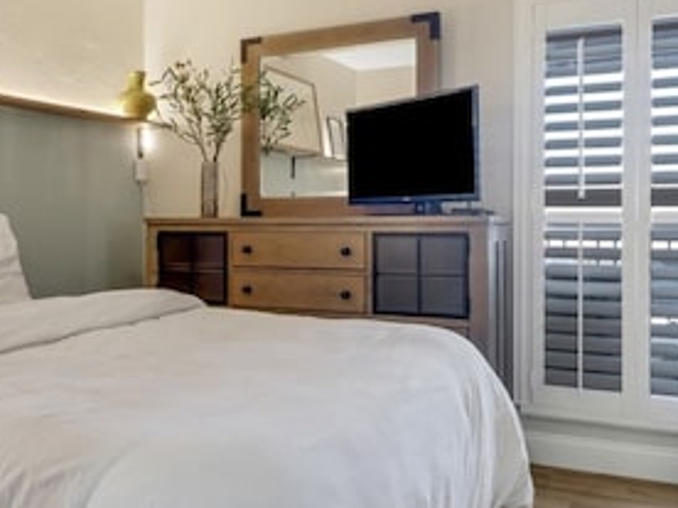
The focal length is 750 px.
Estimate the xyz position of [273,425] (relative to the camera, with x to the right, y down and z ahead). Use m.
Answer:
(-0.11, 0.28, 1.21)

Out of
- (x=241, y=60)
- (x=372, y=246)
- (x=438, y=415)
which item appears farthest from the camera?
(x=241, y=60)

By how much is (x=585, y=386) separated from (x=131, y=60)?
3.02 meters

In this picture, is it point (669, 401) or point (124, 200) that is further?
point (124, 200)

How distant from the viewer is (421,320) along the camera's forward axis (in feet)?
10.9

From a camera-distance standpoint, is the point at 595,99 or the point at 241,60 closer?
the point at 595,99

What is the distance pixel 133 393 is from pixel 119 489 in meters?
0.42

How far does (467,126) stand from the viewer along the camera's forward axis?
3259 millimetres

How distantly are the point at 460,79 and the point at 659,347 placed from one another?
1524mm

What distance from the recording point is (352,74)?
12.8ft

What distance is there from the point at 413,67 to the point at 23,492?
3.13 meters

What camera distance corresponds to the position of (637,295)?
346 centimetres

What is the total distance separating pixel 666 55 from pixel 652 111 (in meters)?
0.24

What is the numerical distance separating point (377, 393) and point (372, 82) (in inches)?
102

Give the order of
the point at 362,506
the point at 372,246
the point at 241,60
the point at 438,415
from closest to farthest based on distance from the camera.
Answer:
the point at 362,506, the point at 438,415, the point at 372,246, the point at 241,60

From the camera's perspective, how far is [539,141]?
142 inches

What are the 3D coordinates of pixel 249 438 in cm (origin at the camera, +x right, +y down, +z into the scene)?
(-14, 28, 113)

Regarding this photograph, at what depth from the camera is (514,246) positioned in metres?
3.63

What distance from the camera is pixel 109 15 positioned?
4137 mm

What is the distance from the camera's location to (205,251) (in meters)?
3.84

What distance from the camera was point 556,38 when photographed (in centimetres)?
359

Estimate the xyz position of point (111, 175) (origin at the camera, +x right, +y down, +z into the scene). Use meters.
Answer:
(-1.29, -0.44, 4.12)
